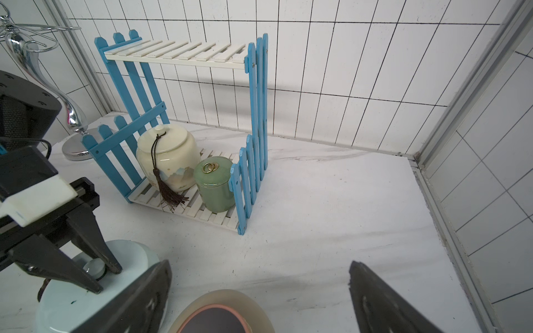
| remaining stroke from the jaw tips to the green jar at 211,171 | 9.9 in. |
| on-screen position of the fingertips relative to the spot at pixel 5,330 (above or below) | Above. |
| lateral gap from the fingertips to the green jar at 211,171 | 3.7 in to the left. |
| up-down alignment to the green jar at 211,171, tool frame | 3.0 in down. |
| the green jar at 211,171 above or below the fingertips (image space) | Above. |
